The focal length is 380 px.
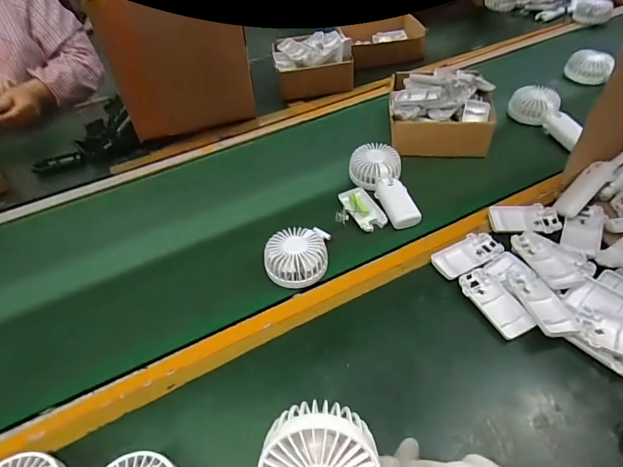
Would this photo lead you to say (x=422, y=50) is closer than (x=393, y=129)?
No

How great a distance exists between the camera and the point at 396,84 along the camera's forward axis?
31.53 inches

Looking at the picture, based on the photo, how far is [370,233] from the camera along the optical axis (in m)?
0.593

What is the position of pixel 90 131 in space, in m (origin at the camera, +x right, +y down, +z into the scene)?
(-0.472, -0.219, 0.816)

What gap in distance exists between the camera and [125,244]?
727mm

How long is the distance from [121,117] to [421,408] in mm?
810

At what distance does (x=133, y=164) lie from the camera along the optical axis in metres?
0.774

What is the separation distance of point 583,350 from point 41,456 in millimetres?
570

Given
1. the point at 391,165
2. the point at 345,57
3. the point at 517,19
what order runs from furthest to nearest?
the point at 517,19, the point at 345,57, the point at 391,165

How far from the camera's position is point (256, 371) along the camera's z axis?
0.446 meters

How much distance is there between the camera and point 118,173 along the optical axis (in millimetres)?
760

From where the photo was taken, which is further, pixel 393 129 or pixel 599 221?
pixel 393 129

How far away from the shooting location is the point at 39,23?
944 mm

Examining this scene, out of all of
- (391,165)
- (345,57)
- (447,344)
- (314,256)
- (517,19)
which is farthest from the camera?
(517,19)

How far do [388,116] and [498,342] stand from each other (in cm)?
43.9

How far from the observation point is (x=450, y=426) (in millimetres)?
400

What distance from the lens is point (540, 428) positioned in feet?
1.265

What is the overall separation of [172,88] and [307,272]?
1.637 feet

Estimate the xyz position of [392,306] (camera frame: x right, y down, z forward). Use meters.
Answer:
(0.104, 0.094, 0.489)

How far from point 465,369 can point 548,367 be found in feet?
0.291

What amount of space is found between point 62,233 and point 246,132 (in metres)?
0.406

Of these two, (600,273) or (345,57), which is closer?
(600,273)

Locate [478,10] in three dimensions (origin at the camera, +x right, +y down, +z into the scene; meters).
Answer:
(0.528, -0.707, 1.209)
